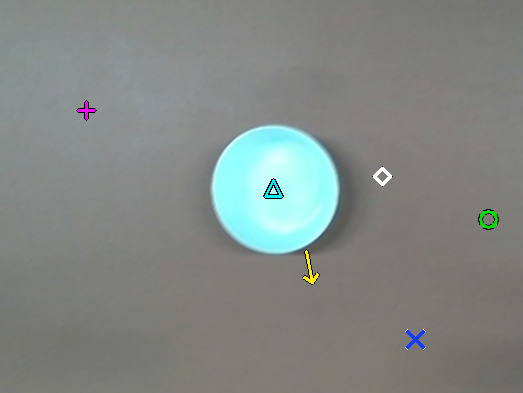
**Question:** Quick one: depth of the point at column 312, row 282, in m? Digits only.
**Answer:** 0.565

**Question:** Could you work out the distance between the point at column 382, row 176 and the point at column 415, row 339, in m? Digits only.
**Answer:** 0.171

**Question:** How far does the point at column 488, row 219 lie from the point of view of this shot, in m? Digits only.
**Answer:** 0.526

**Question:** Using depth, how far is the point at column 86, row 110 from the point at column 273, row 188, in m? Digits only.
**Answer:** 0.213

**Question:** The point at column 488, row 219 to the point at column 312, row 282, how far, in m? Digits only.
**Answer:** 0.188

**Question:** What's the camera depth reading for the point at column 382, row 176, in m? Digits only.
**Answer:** 0.545

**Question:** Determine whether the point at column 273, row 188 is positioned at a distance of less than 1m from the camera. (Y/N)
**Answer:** Y

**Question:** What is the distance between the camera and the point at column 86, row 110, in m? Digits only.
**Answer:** 0.603

